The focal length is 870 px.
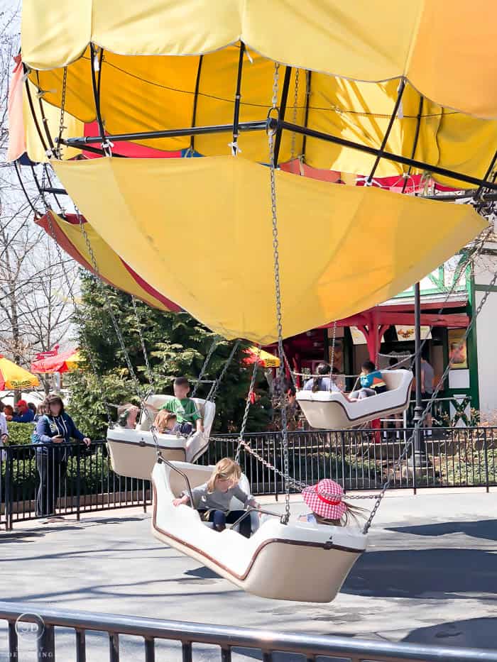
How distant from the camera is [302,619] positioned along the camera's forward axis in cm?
757

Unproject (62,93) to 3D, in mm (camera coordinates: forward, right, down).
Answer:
(9945, -2138, -2728)

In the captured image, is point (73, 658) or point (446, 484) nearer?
point (73, 658)

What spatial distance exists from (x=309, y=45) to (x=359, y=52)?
0.39m

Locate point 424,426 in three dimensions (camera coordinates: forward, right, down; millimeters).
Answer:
(23766, 4836, 2627)

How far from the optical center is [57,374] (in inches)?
1316

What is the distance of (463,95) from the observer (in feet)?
23.3

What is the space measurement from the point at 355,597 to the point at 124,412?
624 centimetres

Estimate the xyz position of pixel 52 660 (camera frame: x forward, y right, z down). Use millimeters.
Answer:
(3361, -758, 1280)

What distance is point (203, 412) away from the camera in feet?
41.3

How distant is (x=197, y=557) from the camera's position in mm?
7668

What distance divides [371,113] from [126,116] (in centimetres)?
332

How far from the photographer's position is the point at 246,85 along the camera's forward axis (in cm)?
1273

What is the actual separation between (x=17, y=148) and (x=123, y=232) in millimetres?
4856

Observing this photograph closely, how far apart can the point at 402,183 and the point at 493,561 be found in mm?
6494

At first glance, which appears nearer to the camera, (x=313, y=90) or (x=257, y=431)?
(x=313, y=90)

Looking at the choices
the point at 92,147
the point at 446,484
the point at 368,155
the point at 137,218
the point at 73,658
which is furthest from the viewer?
the point at 446,484

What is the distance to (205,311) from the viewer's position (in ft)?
27.2

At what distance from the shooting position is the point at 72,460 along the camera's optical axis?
15852mm

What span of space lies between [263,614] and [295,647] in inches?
204

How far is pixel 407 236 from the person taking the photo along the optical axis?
7.81m

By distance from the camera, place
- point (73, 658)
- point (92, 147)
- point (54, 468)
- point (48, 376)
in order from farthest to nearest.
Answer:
point (48, 376)
point (54, 468)
point (92, 147)
point (73, 658)
